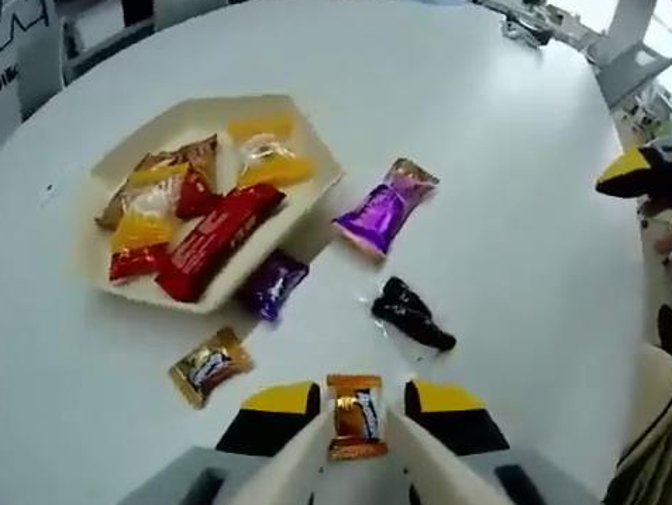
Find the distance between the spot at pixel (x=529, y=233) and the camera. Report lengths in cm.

19.4 cm.

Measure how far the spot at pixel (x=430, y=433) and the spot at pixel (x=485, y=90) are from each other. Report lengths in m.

0.419 m.

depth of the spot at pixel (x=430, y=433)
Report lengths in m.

0.065 m.

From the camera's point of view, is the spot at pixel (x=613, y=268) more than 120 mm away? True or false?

True.

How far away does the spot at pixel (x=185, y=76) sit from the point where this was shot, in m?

0.342 m.

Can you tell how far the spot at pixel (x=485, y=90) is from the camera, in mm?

329 mm.

